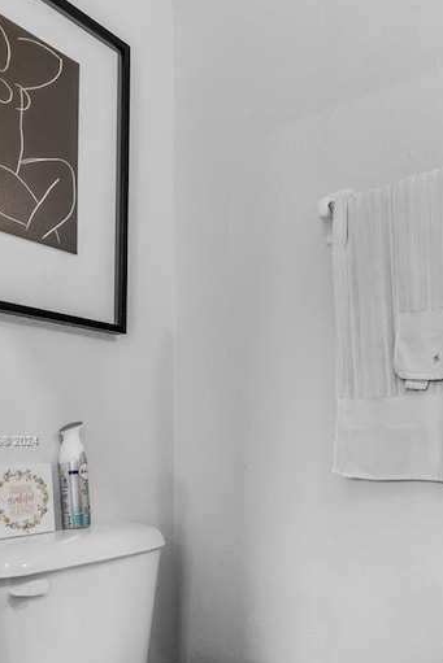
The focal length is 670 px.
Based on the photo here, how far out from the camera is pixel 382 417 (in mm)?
1231

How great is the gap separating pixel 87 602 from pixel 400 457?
2.04ft

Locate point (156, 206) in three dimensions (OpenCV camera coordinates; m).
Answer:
(-0.15, -0.29, 1.71)

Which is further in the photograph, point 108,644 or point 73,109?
point 73,109

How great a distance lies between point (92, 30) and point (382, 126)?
653 mm

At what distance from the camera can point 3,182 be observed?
53.2 inches

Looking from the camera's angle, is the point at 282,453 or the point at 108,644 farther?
the point at 282,453

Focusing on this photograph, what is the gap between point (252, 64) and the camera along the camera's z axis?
1.62 meters

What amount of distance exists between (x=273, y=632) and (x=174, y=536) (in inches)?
13.9

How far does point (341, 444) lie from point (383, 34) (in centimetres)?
81

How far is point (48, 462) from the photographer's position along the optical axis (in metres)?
1.36

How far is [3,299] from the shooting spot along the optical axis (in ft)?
4.35

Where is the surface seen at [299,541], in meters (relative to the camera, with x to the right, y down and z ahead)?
(0.16, 0.45, 1.37)

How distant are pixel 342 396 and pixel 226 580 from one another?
54cm

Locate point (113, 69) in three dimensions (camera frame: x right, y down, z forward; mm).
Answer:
(-229, -562, 1623)

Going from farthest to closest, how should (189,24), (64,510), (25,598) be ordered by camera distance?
(189,24) → (64,510) → (25,598)

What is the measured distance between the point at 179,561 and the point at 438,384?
797mm

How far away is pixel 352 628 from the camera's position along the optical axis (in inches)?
50.1

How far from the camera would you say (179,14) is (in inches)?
70.9

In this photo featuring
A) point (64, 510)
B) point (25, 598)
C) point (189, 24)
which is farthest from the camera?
point (189, 24)

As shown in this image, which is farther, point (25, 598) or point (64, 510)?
point (64, 510)

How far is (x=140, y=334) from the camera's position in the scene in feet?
5.29

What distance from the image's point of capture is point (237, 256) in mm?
1586
